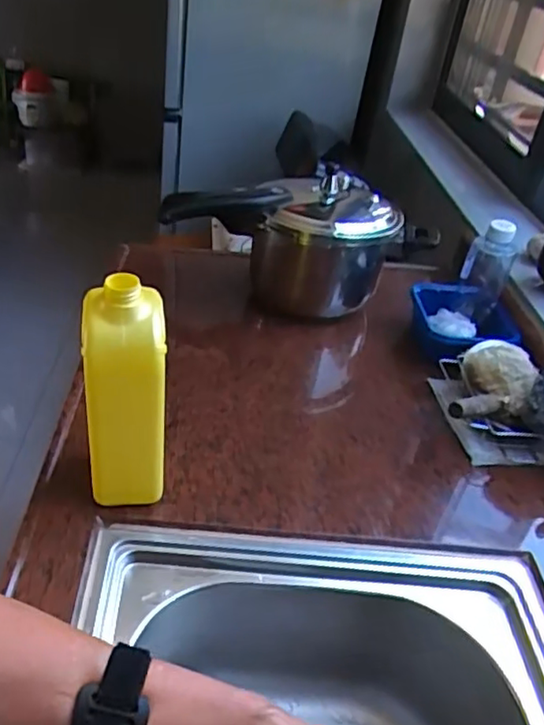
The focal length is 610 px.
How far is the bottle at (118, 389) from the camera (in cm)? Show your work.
Opposite edges: (124, 272), (124, 505)
Real size ≈ 22.4 cm
Size in pixels = 505 − 272 = 233 px
Depth = focal length × real size / size in pixels = 610 × 22.4 / 233 = 58.6 cm
